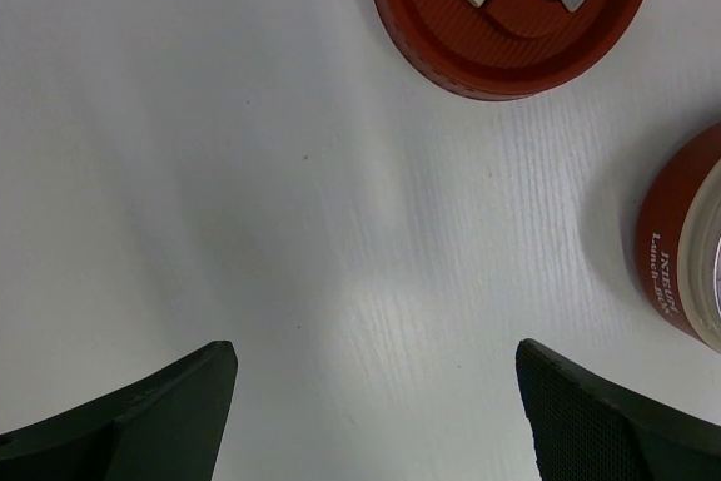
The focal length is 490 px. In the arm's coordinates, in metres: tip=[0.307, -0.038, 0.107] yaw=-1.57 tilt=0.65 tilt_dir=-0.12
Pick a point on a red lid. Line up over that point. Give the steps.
Red lid: at (521, 44)
Going straight down, the gripper lands at: (355, 287)
Offset right in the image ~ 0.070 m
Offset up in the image ~ 0.106 m
Image right, in the arm's axes = (cos(yaw), sin(yaw)) = (cos(-1.57), sin(-1.57)) = (0.001, -1.000)
Image up, in the arm's axes = (-sin(yaw), cos(yaw)) = (1.000, 0.001)
Move = offset right * image right + offset up * image up = 0.070 * (0.001, -1.000) + 0.106 * (1.000, 0.001) = (0.106, -0.070) m
New position = tip + move = (0.307, -0.038) + (0.106, -0.070) = (0.413, -0.108) m
Length of the move = sqrt(0.106**2 + (-0.070)**2) = 0.127 m
Lined up before moving (within 0.02 m)? 0.127 >= 0.02, so no
